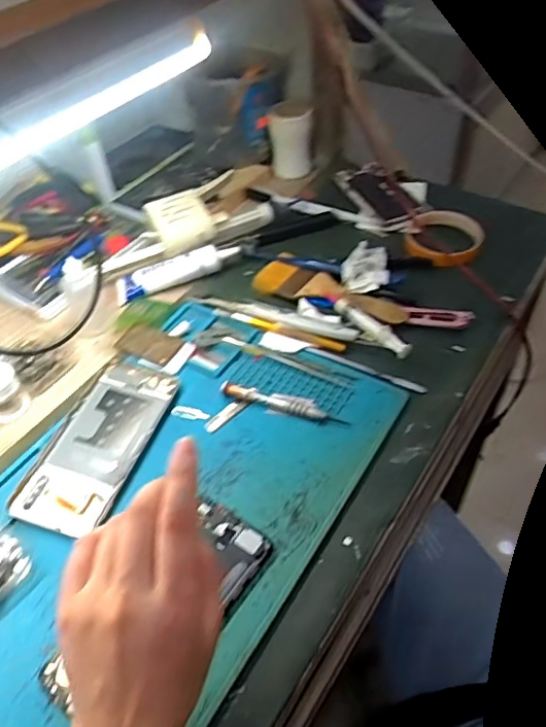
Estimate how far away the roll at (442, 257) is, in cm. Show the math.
Opposite edges: (405, 238), (485, 238)
Actual size across the line of sight ~ 8.8 cm
Size in pixels = 485 - 405 = 80 px
Focal length ~ 580 px
Distance = focal length * actual size / size in pixels = 580 * 8.8 / 80 = 63.8 cm
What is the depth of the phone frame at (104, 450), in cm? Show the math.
Opposite edges: (140, 364), (45, 529)
Actual size across the line of sight ~ 15.8 cm
Size in pixels = sqrt((140 - 45)**2 + (529 - 364)**2) = 190 px
Distance = focal length * actual size / size in pixels = 580 * 15.8 / 190 = 48.2 cm
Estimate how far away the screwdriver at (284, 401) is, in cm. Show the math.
Opposite edges: (220, 388), (348, 422)
Actual size across the line of sight ~ 11.3 cm
Size in pixels = sqrt((348 - 220)**2 + (422 - 388)**2) = 132 px
Distance = focal length * actual size / size in pixels = 580 * 11.3 / 132 = 49.7 cm
